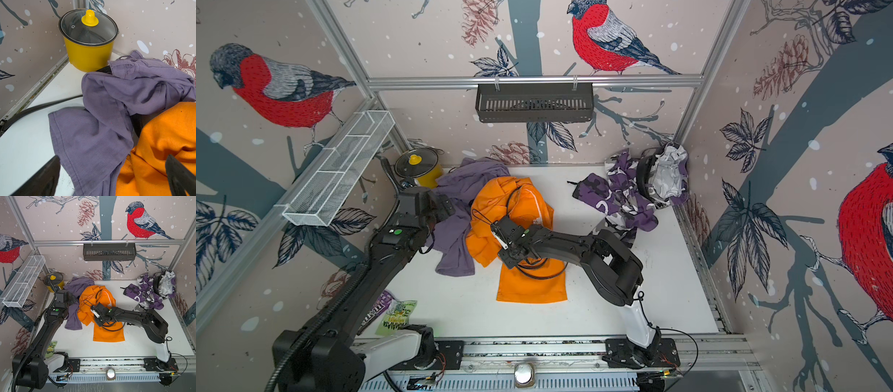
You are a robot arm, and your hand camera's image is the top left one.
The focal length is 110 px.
the purple garment near (109, 102) depth (from camera) (cm) = 29.0
lateral correction for the purple garment near (109, 102) (cm) = 0.8 to the left
